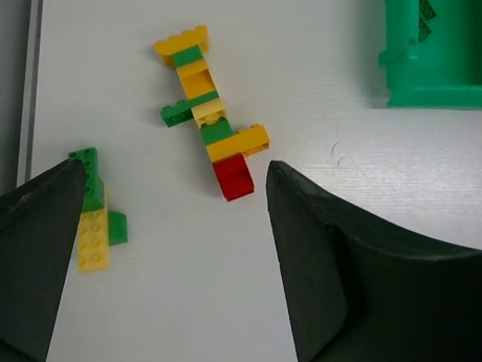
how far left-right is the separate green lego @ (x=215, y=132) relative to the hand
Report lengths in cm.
Maybe 3.3 cm right.
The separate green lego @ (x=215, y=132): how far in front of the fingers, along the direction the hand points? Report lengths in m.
0.178 m forward.
